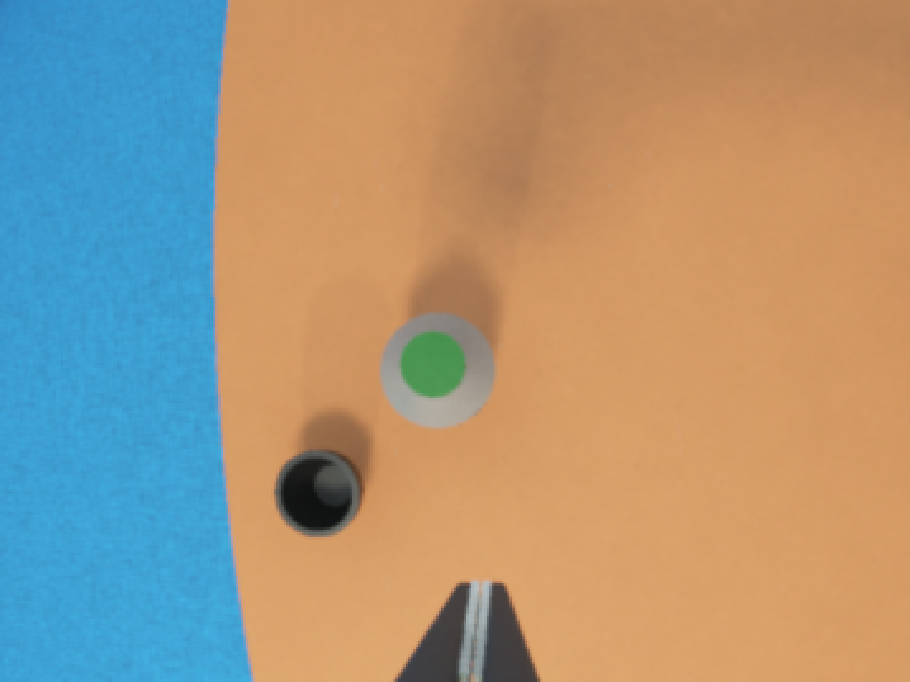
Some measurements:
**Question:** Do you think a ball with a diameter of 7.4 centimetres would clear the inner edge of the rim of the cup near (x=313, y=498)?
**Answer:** No.

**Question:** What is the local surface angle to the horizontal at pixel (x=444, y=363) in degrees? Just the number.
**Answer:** 0

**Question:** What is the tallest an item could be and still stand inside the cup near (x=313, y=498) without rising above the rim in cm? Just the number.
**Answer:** 5.2

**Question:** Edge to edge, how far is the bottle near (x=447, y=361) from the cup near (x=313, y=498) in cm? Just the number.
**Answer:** 4.6

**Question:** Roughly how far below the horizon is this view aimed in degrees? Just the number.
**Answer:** 84

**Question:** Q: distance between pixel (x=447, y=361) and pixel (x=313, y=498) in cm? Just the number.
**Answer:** 18.0

